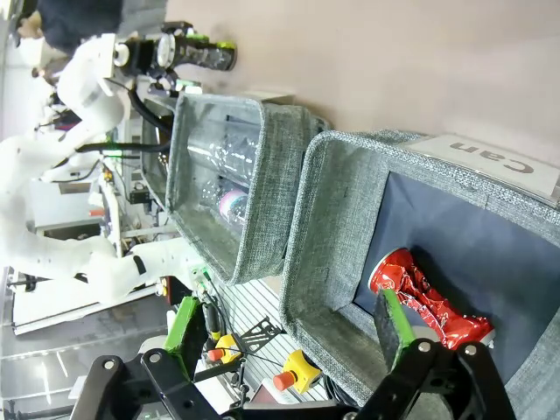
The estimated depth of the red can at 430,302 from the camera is 10 inches.
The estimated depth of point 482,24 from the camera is 8 inches.
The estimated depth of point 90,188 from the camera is 101 inches.
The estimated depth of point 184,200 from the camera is 23 inches.
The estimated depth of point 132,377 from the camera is 3 inches.
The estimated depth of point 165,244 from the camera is 36 inches.
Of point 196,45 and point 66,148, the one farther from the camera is point 66,148.
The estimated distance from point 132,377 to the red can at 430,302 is 9 inches.
